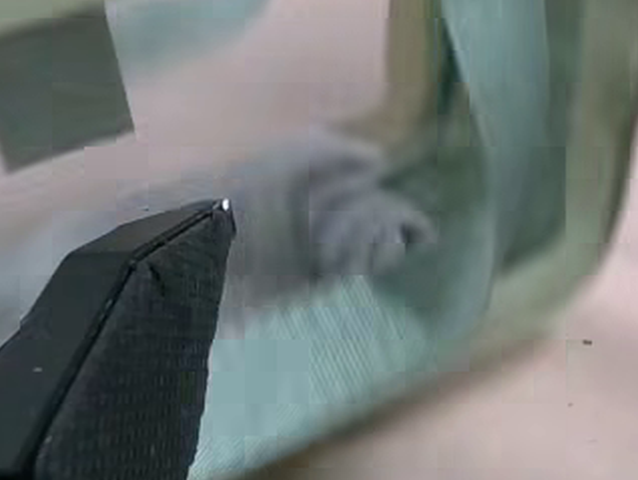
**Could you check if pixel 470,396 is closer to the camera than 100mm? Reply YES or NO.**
NO.

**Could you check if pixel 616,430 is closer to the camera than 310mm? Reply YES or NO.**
YES.

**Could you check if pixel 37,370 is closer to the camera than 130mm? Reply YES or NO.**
YES.

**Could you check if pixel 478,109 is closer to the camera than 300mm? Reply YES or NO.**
YES.

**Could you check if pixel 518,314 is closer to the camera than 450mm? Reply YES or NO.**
YES.

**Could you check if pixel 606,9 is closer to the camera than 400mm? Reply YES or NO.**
YES.

